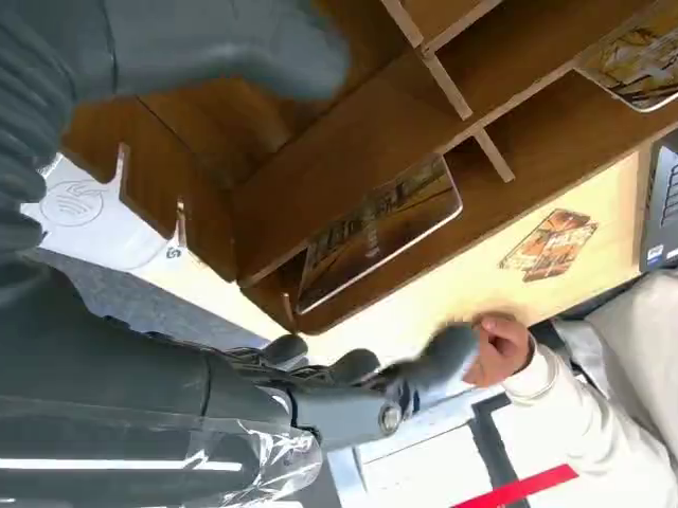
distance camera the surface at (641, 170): 15.2 in.
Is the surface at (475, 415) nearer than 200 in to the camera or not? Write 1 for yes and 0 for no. 1
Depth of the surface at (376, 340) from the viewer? 20.8 in.
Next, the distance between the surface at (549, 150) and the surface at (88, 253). 9.8 in.
